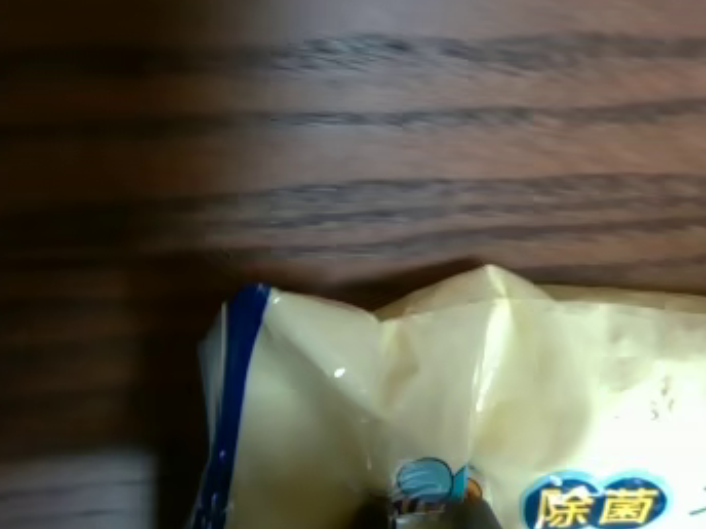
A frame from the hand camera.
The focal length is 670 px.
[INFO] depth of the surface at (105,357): 0.088 m
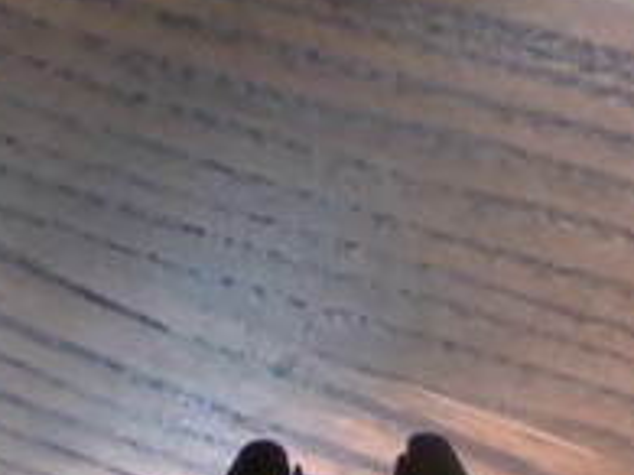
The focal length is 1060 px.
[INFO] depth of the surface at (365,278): 0.143 m
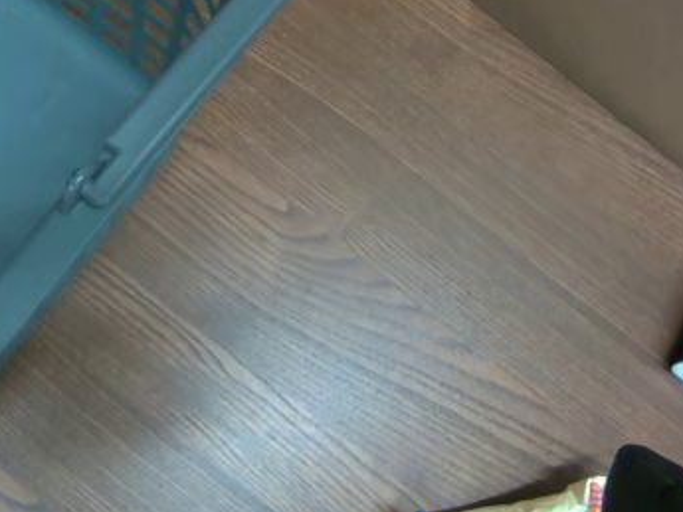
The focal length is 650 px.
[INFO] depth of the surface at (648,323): 0.583 m
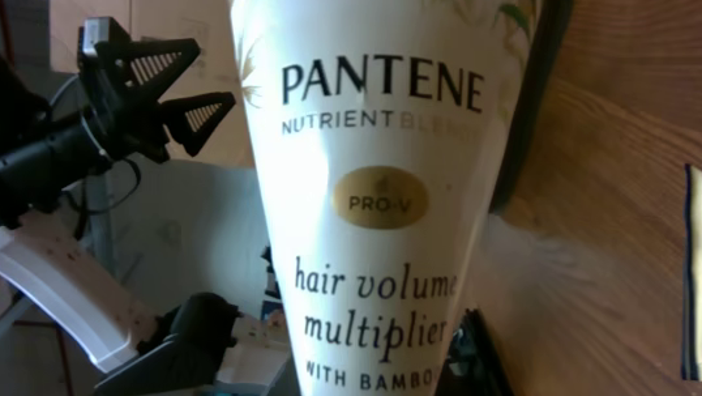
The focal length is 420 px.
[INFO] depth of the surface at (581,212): 0.435 m
